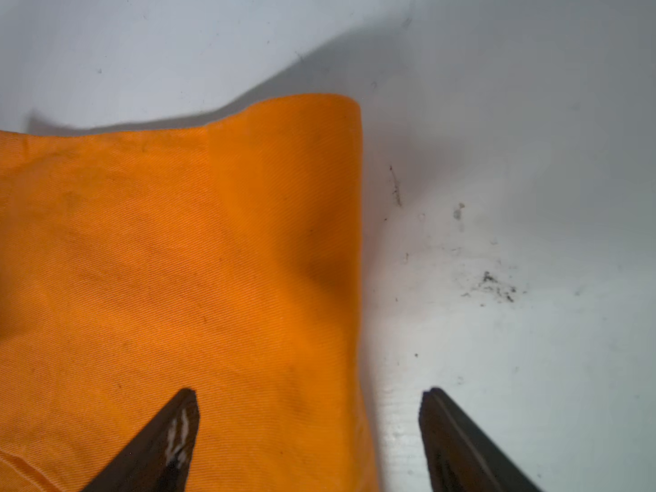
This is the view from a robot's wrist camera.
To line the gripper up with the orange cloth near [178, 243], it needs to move 8 centimetres to the left.
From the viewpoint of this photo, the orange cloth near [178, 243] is 19 centimetres away.
